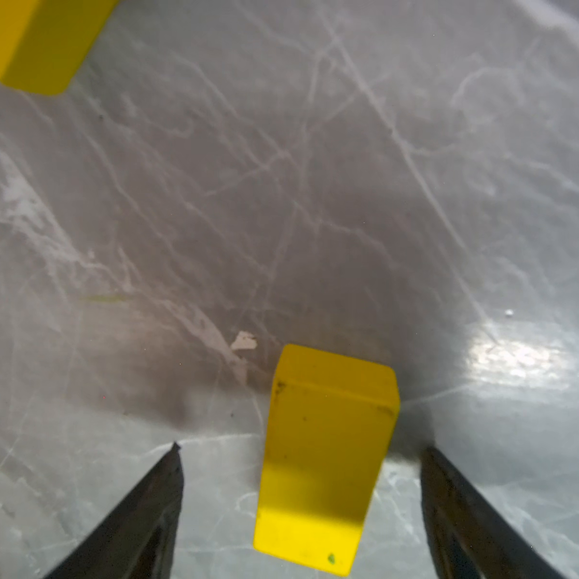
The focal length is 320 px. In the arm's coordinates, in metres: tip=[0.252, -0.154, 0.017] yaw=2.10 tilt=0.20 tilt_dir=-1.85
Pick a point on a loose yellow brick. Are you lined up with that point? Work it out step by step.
Loose yellow brick: at (325, 450)
Where the gripper would land: (304, 468)
Error right in the picture ~ 0.007 m
Error up in the picture ~ 0.016 m
Picture right, in the arm's axes = (cos(yaw), sin(yaw)) = (cos(2.10), sin(2.10)) = (-0.505, 0.863)
Picture up, in the arm's axes = (-sin(yaw), cos(yaw)) = (-0.863, -0.505)
Move = error right * picture right + error up * picture up = 0.007 * (-0.505, 0.863) + 0.016 * (-0.863, -0.505) = (-0.017, -0.002) m
New position = tip + move = (0.252, -0.154) + (-0.017, -0.002) = (0.235, -0.156) m
Distance to move = sqrt((-0.017)**2 + (-0.002)**2) = 0.017 m
Lined up (within 0.02 m)? 0.017 < 0.02, so yes
